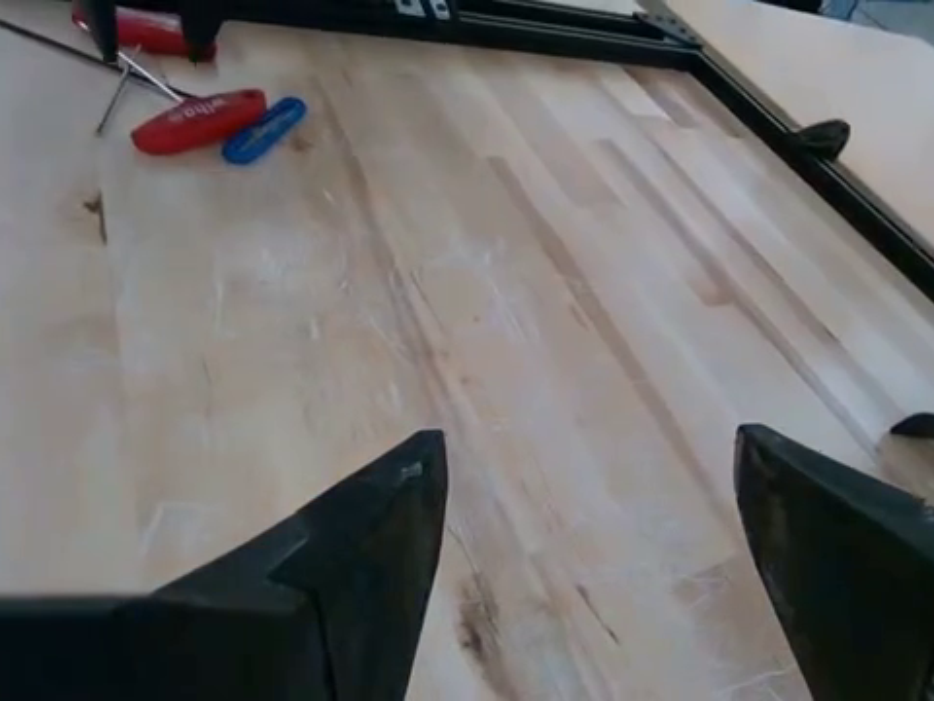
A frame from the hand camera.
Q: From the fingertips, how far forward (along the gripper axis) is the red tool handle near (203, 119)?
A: 266 mm
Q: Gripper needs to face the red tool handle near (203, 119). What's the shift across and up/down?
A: left: 192 mm / up: 50 mm
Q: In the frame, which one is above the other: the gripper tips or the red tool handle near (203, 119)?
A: the red tool handle near (203, 119)
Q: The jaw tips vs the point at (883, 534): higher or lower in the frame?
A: higher
